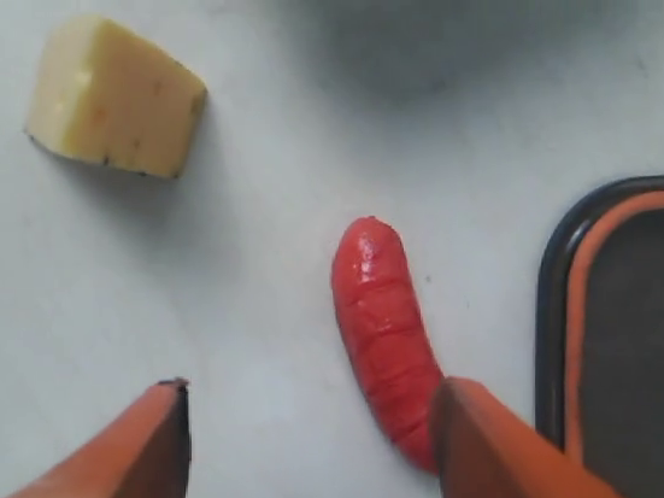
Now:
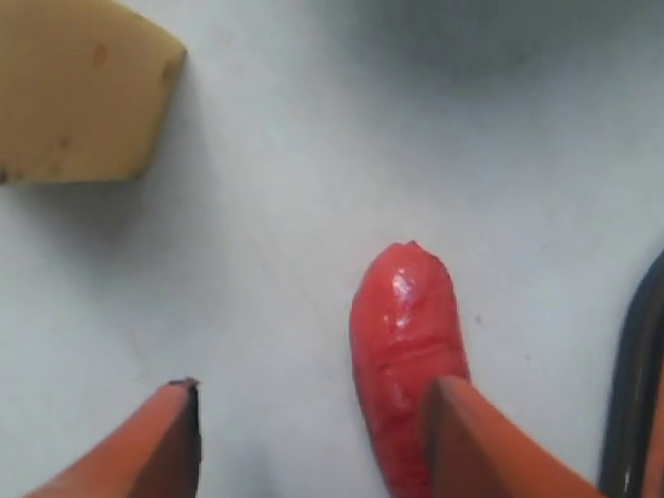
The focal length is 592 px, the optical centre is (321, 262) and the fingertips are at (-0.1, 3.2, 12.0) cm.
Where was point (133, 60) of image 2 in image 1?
[175, 93]
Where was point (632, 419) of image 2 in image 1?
[550, 351]
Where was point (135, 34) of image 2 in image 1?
[177, 75]
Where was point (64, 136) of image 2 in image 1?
[137, 139]
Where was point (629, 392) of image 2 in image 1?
[548, 329]
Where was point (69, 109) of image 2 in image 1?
[140, 120]
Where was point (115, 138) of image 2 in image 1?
[163, 145]
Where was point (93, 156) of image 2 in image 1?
[151, 155]
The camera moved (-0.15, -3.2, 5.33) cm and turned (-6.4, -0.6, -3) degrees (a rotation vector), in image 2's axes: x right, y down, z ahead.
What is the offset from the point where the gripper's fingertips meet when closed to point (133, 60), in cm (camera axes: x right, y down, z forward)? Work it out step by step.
Same point in image 1: (175, 93)
Lens distortion: small
With the camera's turn undone = (175, 93) rotated by (6.4, 0.6, 3) degrees = (187, 12)
Disparity in x = 187 - 133 = 54 px
Pixels from centre = 187 - 321 = -134 px
Depth = (focal length * move right - pixels from centre * move ahead) / disparity = (592 * (-0.15) - (-134) * 5.33) / 54 = (-88.8 - (-714.22)) / 54 = 625.42 / 54 = 11.6 cm
Right of the camera = (x - centre x) * depth / focal length = (133 - 321) * 11.6 / 592 = -3.7 cm
Down from the camera = (y - centre y) * depth / focal length = (60 - 262) * 11.6 / 592 = -4.0 cm
Offset = (right, down, depth) - fingertips = (-3.7, -4.0, 11.6) - (-0.1, 3.2, 12.0) = (-3.6, -7.2, -0.4) cm
Between the fingers? no
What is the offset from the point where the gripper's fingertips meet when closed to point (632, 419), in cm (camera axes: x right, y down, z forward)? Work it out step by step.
Same point in image 1: (550, 351)
Lens distortion: small
With the camera's turn undone = (550, 351) rotated by (6.4, 0.6, 3) degrees = (551, 296)
Disparity in y = 296 - 419 = -123 px
Pixels from centre = 296 - 262 = 34 px
Depth = (focal length * move down - pixels from centre * move ahead) / disparity = (592 * (-3.2) - 34 * 5.33) / (-123) = (-1894.4 - 181.22) / (-123) = -2075.62 / (-123) = 16.9 cm
Right of the camera = (x - centre x) * depth / focal length = (632 - 321) * 16.9 / 592 = 8.9 cm
Down from the camera = (y - centre y) * depth / focal length = (419 - 262) * 16.9 / 592 = 4.5 cm
Offset = (right, down, depth) - fingertips = (8.9, 4.5, 16.9) - (-0.1, 3.2, 12.0) = (9.0, 1.3, 4.9) cm
Between the fingers? no
